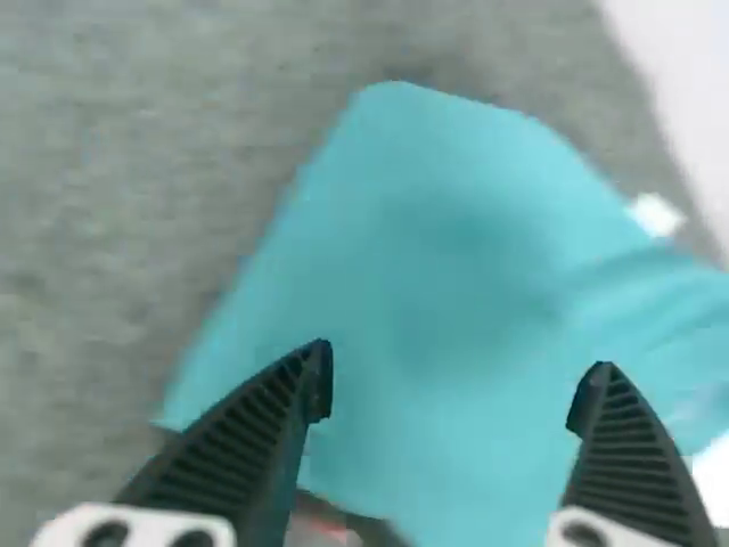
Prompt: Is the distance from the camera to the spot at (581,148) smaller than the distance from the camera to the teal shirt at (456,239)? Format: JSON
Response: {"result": false}

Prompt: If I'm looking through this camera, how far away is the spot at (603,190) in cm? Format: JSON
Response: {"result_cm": 31.1}

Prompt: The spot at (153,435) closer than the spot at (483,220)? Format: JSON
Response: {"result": true}

